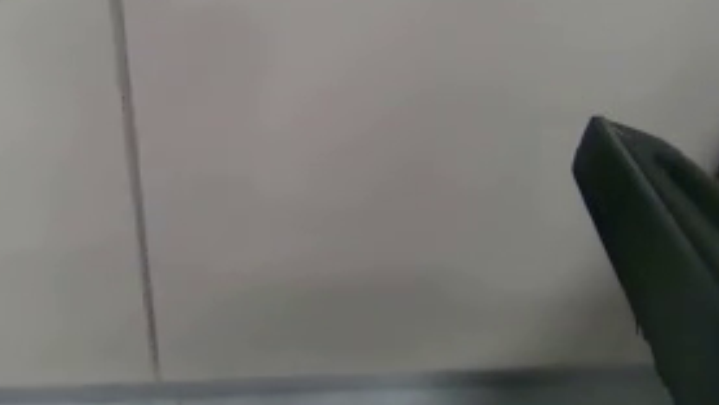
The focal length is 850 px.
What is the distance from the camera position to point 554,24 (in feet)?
1.610

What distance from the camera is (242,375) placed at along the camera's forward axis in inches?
27.08

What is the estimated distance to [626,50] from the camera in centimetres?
51.3

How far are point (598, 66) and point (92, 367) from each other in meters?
0.425

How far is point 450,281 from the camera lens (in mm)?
642

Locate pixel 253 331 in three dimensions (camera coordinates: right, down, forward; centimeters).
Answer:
(-8.3, 9.8, 64.7)

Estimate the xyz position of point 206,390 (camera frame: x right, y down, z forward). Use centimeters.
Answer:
(-14.4, 17.5, 78.0)

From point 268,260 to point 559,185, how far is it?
0.199m

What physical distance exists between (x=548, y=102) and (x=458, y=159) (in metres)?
0.064

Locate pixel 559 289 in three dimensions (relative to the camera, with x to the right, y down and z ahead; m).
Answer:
(0.144, 0.064, 0.667)

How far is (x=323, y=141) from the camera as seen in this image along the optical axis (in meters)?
0.522

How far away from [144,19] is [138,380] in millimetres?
340

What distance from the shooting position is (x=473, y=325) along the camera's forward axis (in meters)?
0.684

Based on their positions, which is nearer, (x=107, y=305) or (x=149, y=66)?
(x=149, y=66)

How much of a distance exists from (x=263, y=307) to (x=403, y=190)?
0.146 meters

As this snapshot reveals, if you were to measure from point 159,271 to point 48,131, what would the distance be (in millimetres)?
144

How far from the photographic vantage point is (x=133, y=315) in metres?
0.613

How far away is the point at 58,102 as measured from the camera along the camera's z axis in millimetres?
467

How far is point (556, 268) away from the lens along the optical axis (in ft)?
2.128
